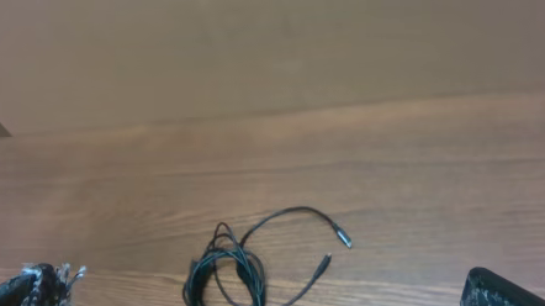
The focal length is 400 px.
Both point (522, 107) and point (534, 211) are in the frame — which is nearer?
point (534, 211)

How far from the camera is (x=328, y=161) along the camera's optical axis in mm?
711

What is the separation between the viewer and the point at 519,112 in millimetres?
675

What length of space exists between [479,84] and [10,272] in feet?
2.988

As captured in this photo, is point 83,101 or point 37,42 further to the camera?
point 83,101

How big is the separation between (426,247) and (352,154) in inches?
8.36

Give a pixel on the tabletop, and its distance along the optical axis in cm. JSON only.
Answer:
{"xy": [496, 167], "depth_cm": 61.2}

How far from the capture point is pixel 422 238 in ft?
1.839

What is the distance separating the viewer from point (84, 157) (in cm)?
91.0

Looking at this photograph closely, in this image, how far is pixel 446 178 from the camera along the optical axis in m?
0.620

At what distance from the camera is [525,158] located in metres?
0.609

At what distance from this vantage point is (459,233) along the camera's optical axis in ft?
1.808

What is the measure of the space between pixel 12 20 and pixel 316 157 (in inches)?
26.60

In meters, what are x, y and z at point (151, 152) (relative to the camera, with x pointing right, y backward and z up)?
(-0.262, -0.861, 0.002)

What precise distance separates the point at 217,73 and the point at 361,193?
14.85 inches

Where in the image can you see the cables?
(220, 256)

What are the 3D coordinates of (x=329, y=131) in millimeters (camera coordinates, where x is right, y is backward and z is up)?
(109, -763, 41)

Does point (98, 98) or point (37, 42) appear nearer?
point (37, 42)

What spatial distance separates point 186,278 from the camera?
0.615m
